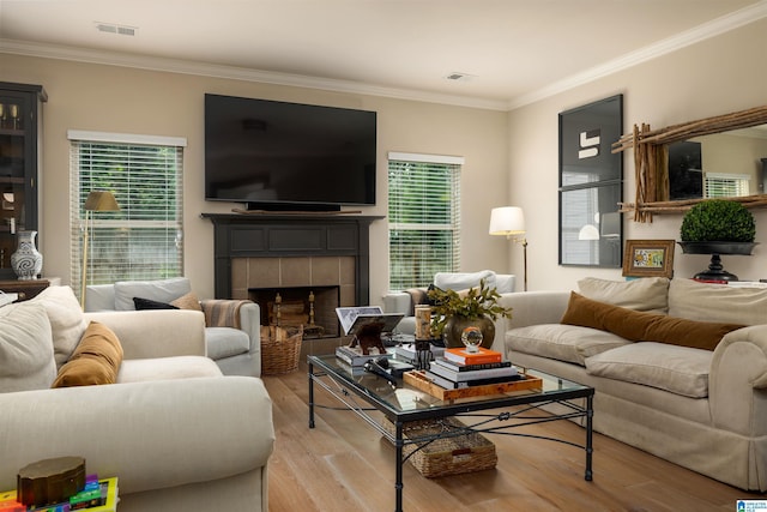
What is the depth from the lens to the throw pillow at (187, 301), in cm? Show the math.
Edges: (169, 303), (201, 305)
Physical size across the view: about 23.3 cm
Apparent size = sqrt((201 - 169)^2 + (305 - 303)^2) = 32 px
Focal length: about 560 px
Distance from the camera = focal length * physical size / apparent size = 560 * 23.3 / 32 = 407.8 cm
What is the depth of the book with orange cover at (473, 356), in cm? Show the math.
Edges: (443, 356), (502, 356)
Physical size across the view: about 23.7 cm
Apparent size = 502 - 443 = 59 px
Distance from the camera = focal length * physical size / apparent size = 560 * 23.7 / 59 = 224.9 cm
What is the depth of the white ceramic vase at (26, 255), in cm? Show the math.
Edges: (27, 230), (26, 279)
Physical size across the view: about 35.4 cm
Apparent size = sqrt((27 - 26)^2 + (279 - 230)^2) = 49 px
Distance from the camera = focal length * physical size / apparent size = 560 * 35.4 / 49 = 404.6 cm
